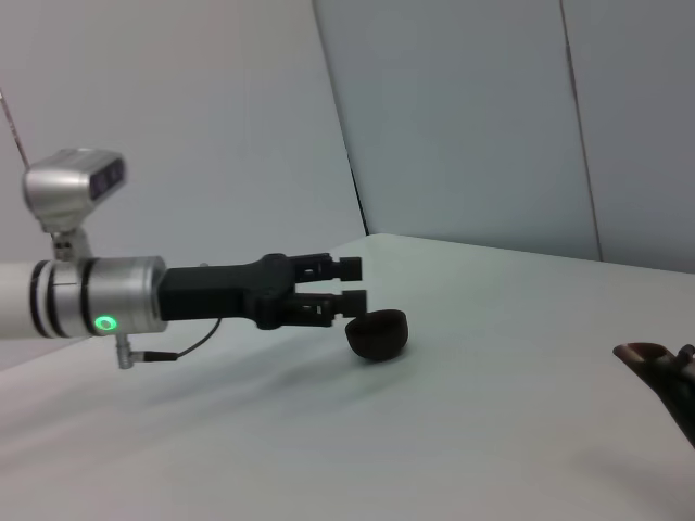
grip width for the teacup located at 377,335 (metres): 0.05
